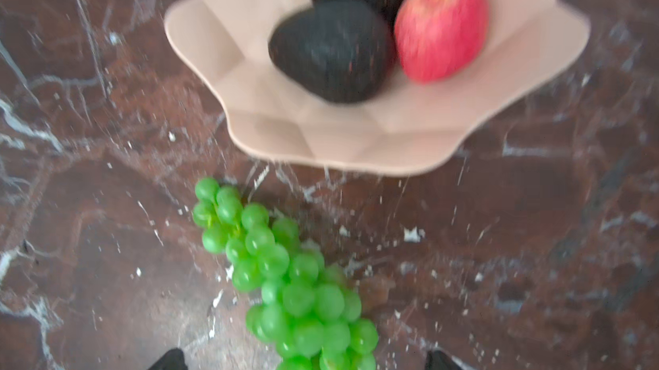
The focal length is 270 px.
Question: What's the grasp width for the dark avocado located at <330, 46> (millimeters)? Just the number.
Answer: 76

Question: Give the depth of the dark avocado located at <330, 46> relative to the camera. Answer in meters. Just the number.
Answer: 0.172

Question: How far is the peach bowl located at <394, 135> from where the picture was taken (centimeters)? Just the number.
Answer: 18.0

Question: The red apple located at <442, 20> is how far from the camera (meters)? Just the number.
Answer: 0.162

